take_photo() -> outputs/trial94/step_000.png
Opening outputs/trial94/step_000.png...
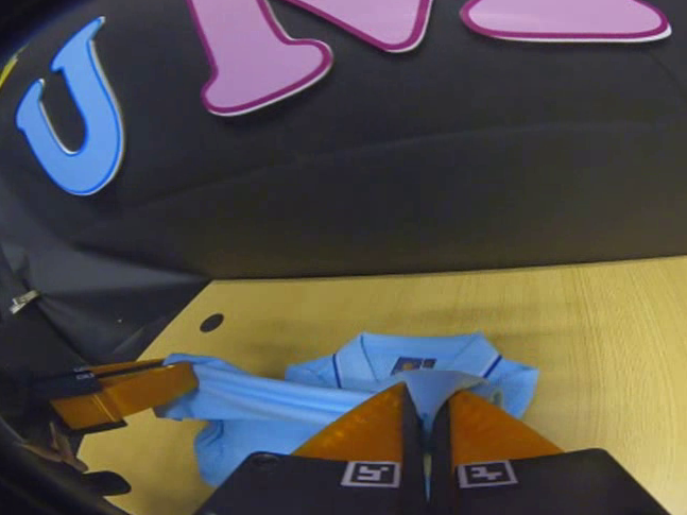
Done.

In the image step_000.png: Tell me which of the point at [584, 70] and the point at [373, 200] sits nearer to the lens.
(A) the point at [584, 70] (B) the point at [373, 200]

A

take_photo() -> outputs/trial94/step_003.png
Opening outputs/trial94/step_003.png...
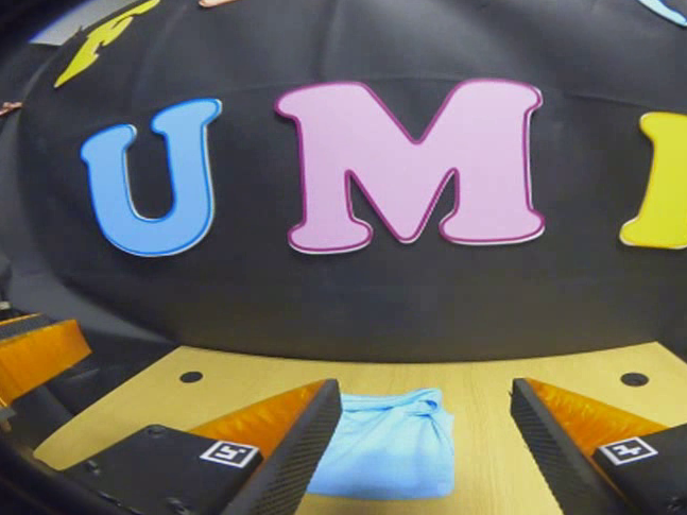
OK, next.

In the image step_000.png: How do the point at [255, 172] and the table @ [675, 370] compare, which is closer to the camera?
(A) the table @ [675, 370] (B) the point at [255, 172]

A

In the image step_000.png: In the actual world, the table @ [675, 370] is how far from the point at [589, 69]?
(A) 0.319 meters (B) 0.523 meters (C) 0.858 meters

A

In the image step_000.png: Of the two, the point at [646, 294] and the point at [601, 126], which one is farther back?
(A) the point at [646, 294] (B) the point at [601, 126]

A

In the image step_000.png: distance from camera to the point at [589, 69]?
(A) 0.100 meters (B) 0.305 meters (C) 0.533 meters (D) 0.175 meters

D

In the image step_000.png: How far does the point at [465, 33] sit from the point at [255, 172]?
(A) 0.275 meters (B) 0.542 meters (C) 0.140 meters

A

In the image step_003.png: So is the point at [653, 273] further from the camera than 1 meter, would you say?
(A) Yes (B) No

B

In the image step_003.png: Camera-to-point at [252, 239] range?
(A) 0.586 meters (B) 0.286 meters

A

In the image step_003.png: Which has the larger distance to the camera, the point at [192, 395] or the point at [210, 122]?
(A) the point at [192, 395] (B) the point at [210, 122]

A

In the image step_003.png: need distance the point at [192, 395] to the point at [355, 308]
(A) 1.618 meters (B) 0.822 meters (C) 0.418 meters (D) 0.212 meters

C

